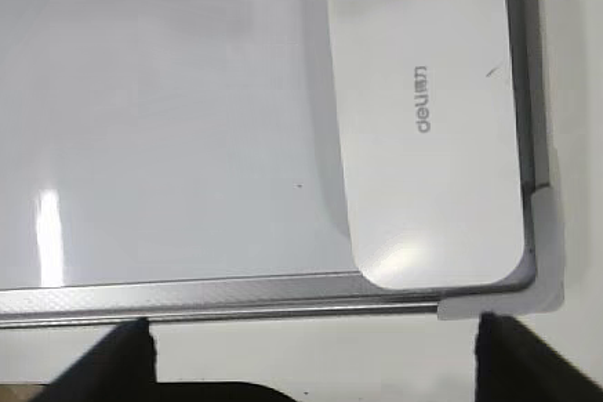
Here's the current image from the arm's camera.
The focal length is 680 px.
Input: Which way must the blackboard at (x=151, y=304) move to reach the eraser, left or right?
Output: right
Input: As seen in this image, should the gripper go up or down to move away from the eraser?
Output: down
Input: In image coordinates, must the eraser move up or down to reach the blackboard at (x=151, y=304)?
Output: down
